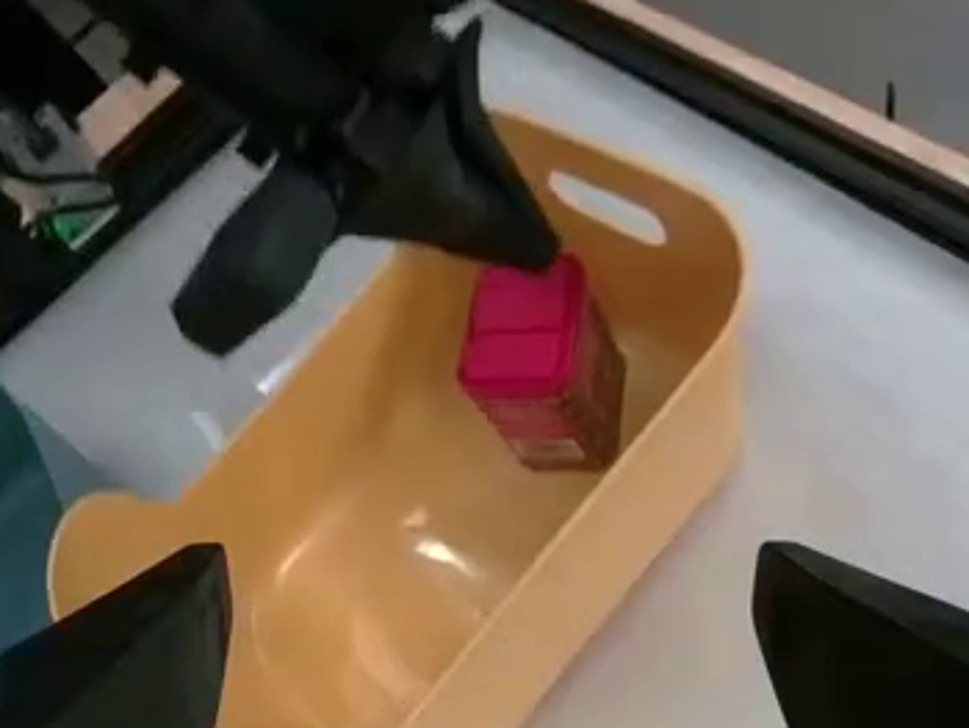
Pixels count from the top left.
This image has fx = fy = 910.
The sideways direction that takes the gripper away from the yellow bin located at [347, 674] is right.
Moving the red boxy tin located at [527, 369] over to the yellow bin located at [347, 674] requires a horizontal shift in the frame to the left.
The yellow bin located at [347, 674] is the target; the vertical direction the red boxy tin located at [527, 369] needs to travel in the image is down.
